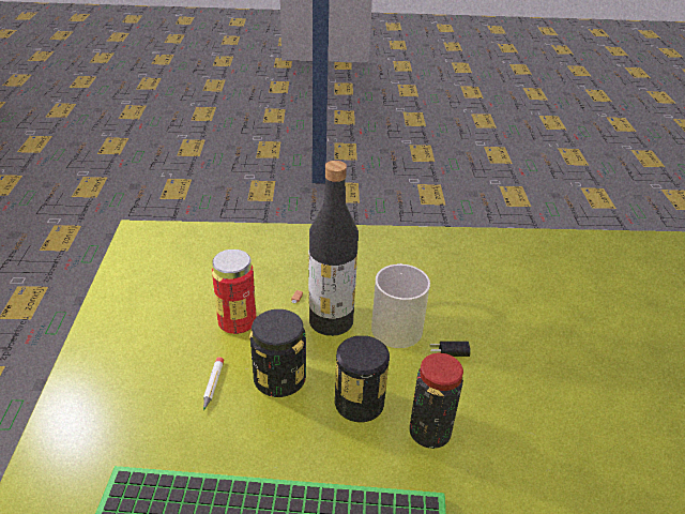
**Which is more close to camera, the marker at (x=213, y=381) or the jar at (x=436, y=399)?**
The jar

**Camera distance of the point at (x=73, y=499)? (Unit: inches)**
31.9 in

**What distance separates the marker at (x=213, y=381) from the jar at (x=436, y=399)? (Unit: inches)**
13.5 in

